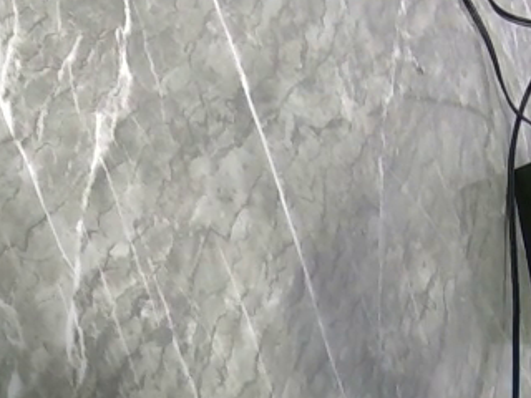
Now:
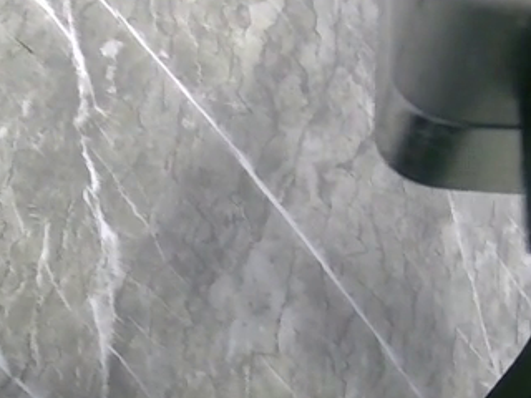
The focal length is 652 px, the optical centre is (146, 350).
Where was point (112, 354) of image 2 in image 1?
[101, 166]
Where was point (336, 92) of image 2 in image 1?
[323, 72]
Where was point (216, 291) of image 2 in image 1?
[196, 165]
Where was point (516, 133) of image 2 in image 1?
moved
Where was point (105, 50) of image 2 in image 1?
out of view
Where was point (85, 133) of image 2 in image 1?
out of view
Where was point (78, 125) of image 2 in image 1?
out of view
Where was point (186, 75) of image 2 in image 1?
out of view
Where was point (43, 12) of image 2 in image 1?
out of view
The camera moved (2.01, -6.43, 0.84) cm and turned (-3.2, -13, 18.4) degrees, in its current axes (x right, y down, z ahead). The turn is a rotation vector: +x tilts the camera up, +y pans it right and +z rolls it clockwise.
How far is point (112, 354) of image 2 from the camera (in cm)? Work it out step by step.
Match in image 1: (101, 166)
Lens distortion: small
With the camera's turn undone = (101, 166) rotated by (3.2, 13, -18.4) degrees = (185, 127)
Shift in y = 127 - 354 = -227 px
Pixels from centre = 127 - 350 = -223 px
Depth = (focal length * move down - pixels from centre * move ahead) / shift = (652 * (-6.43) - (-223) * 0.84) / (-227) = (-4192.36 - (-187.32)) / (-227) = -4005.04 / (-227) = 17.6 cm
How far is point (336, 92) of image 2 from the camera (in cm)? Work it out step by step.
Match in image 1: (323, 72)
Lens distortion: small
With the camera's turn undone = (323, 72) rotated by (3.2, 13, -18.4) degrees = (382, -67)
Shift in y = -67 - 92 = -159 px
Pixels from centre = -67 - 350 = -417 px
Depth = (focal length * move down - pixels from centre * move ahead) / shift = (652 * (-6.43) - (-417) * 0.84) / (-159) = (-4192.36 - (-350.28)) / (-159) = -3842.08 / (-159) = 24.2 cm
